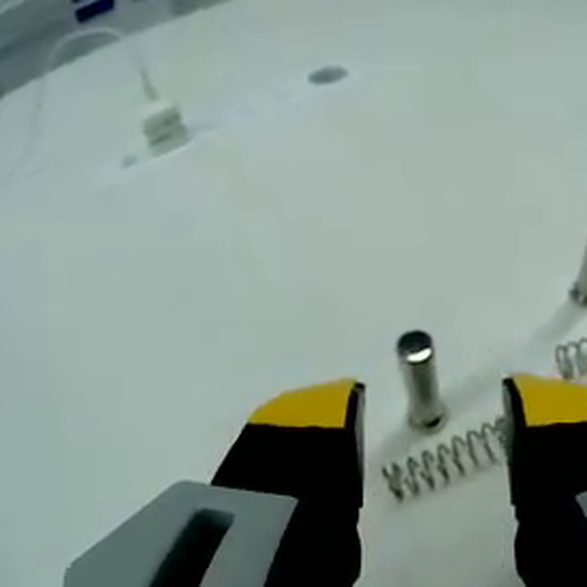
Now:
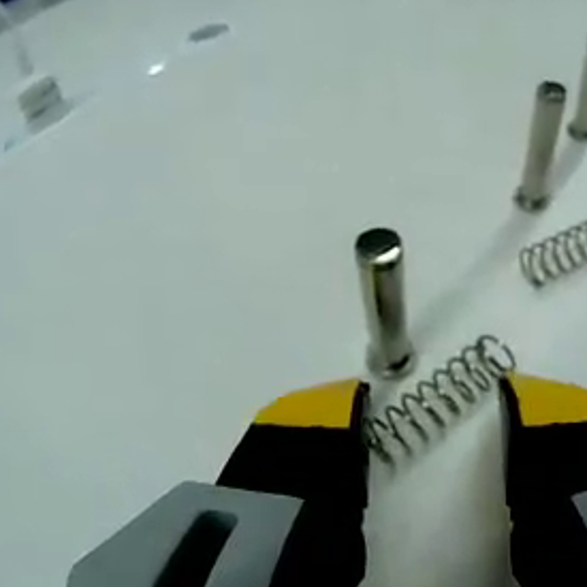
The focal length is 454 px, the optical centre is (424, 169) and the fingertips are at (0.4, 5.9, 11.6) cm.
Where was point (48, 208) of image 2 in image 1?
[161, 233]
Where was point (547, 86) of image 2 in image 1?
out of view
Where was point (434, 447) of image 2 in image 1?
[455, 484]
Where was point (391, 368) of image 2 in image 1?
[424, 425]
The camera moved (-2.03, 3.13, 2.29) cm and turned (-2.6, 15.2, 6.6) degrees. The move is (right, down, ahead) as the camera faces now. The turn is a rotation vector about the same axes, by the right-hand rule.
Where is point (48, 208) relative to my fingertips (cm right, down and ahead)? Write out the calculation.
Match in image 1: (161, 233)
Lens distortion: too large to triangulate
Depth by eye ≈ 18.8 cm
Right of the camera ≈ -21.0 cm
Down from the camera ≈ 2.2 cm
Offset = (right, down, depth) − fingertips = (-21.0, 2.2, 18.8) − (0.4, 5.9, 11.6) = (-21.4, -3.7, 7.2) cm
Between the fingers? no
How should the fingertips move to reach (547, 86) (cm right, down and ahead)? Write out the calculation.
Match in image 1: out of view, so can't triangulate
Depth by eye ≈ 16.6 cm
Right of the camera ≈ 4.7 cm
Down from the camera ≈ -3.1 cm
Offset = (right, down, depth) − fingertips = (4.7, -3.1, 16.6) − (0.4, 5.9, 11.6) = (4.3, -9.0, 5.0) cm
Between the fingers? no
